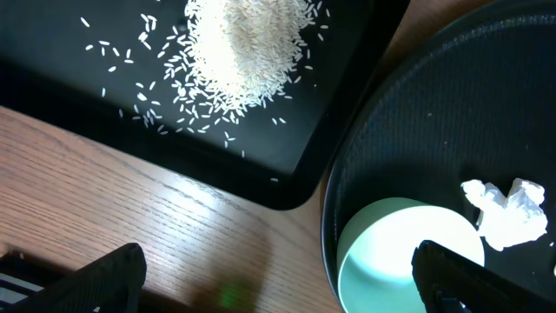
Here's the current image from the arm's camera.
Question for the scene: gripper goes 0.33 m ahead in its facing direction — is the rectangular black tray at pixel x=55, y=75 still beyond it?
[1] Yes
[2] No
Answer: [2] No
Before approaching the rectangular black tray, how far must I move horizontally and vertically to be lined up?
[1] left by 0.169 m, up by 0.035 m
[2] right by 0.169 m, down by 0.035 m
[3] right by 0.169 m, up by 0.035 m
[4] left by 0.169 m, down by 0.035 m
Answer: [1] left by 0.169 m, up by 0.035 m
